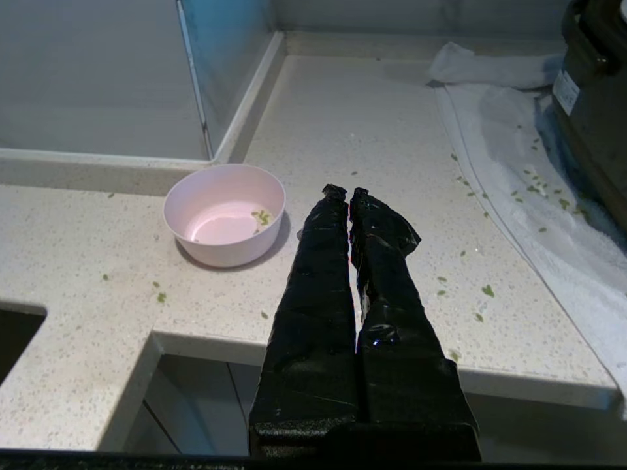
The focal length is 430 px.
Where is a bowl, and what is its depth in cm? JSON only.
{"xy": [225, 201], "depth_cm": 46.2}
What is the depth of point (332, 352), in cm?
8.2
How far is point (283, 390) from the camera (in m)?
0.075
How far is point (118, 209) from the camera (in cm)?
46.6
